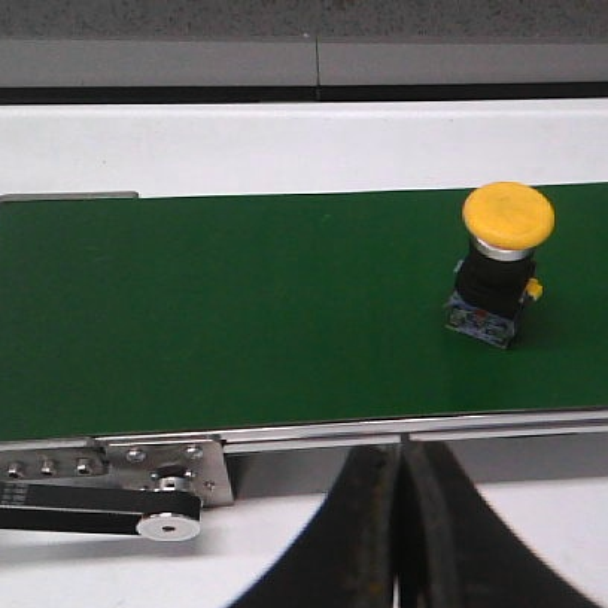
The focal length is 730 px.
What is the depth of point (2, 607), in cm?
33.9
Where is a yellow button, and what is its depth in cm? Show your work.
Pixel: (507, 215)
Opposite edges: (462, 216), (553, 216)
Size in the image = 553 - 462 = 91 px
Real size ≈ 3.7 cm
Depth = focal length * real size / size in the image = 730 * 3.7 / 91 = 29.7 cm
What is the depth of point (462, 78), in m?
0.577
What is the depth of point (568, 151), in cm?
55.1
